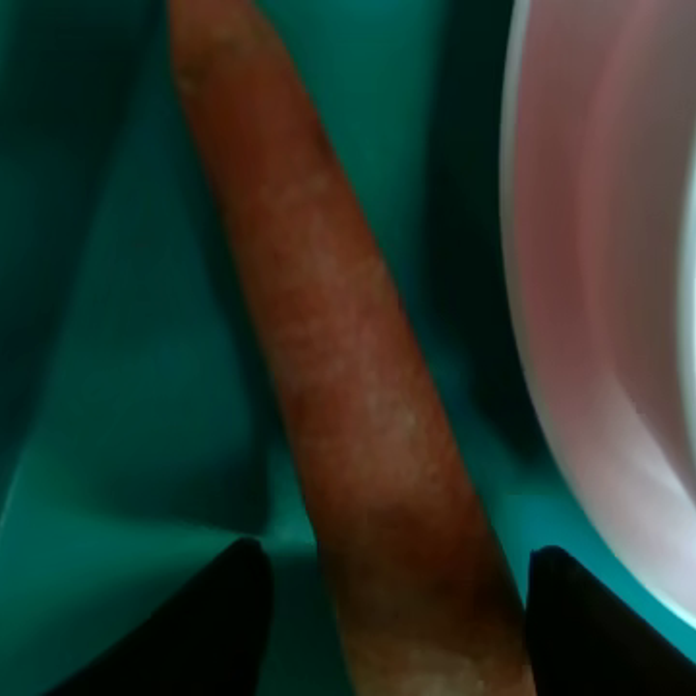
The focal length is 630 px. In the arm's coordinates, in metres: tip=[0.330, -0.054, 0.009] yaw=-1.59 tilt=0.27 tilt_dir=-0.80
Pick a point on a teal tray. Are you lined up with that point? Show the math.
Teal tray: at (64, 457)
Spot straight below the gripper: (393, 571)
Offset right in the image ≈ -0.049 m
Offset up in the image ≈ 0.016 m
Image right, in the arm's axes = (cos(yaw), sin(yaw)) = (cos(-1.59), sin(-1.59)) = (-0.019, -1.000)
Image up, in the arm's axes = (-sin(yaw), cos(yaw)) = (1.000, -0.019)
Move = offset right × image right + offset up × image up = -0.049 × (-0.019, -1.000) + 0.016 × (1.000, -0.019) = (0.017, 0.049) m
Target = tip + move = (0.330, -0.054) + (0.017, 0.049) = (0.347, -0.005) m
Length of the move = √(0.017² + 0.049²) = 0.052 m
Lined up (within 0.02 m)? 0.052 ≥ 0.02, so no
